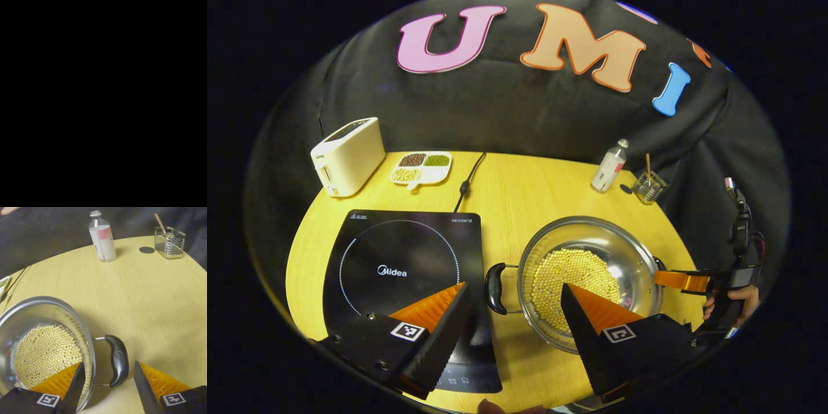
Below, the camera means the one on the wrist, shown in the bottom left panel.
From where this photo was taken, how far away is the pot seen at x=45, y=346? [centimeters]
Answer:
25.5
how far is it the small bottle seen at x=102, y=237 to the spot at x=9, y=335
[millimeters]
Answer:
372
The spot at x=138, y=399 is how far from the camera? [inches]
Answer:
6.3
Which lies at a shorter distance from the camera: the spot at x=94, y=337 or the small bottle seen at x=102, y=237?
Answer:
spot at x=94, y=337
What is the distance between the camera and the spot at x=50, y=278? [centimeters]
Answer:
39.5
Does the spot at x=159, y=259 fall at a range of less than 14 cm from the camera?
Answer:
No.
